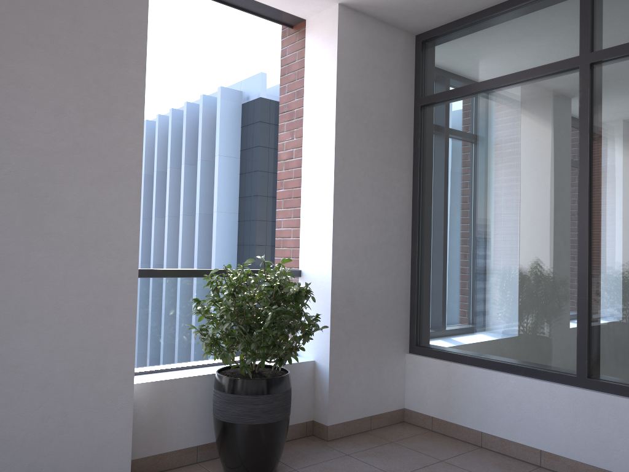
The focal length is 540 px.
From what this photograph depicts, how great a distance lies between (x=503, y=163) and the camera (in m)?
3.55

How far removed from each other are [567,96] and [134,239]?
2.60m

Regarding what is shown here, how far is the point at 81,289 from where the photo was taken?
259 centimetres

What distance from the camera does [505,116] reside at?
11.7ft

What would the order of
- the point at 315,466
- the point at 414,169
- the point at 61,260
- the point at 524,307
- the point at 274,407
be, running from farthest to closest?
1. the point at 414,169
2. the point at 524,307
3. the point at 315,466
4. the point at 274,407
5. the point at 61,260

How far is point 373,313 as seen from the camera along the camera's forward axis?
3.82m

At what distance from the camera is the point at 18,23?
7.97ft

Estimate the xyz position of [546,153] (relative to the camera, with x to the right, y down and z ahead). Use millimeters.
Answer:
(1416, -504, 3326)

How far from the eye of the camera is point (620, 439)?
9.43 feet

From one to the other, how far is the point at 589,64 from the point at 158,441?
127 inches

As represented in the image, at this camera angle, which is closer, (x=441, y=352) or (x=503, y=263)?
(x=503, y=263)

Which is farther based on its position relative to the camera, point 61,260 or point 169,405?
point 169,405

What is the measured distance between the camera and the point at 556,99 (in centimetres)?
329

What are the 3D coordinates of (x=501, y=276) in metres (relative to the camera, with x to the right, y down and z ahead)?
(1.21, 0.26, 3.52)

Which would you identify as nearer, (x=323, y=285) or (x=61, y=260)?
(x=61, y=260)

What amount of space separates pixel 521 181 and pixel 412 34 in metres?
1.48

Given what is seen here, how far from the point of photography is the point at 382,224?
390 centimetres

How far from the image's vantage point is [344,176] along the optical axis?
3.67 meters

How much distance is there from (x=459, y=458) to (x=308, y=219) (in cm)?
180

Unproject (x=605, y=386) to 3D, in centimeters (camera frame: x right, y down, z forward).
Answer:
(159, 82, 298)

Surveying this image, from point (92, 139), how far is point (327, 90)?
5.46 ft

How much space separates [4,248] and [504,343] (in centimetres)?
287

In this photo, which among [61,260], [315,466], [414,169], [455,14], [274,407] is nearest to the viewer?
[61,260]
